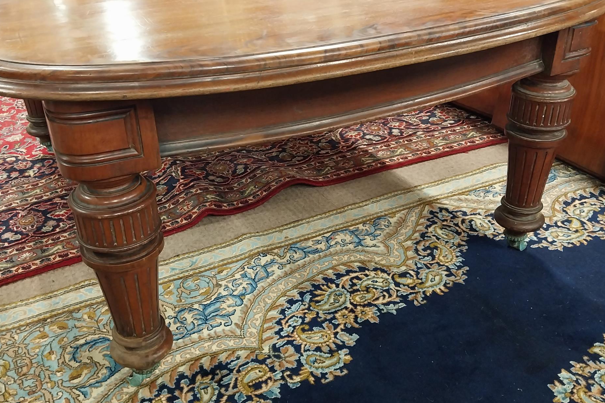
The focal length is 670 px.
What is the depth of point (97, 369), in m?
1.590
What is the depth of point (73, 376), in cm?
156.9
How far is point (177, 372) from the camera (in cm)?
158.2
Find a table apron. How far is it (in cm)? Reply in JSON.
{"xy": [334, 100], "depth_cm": 133.4}
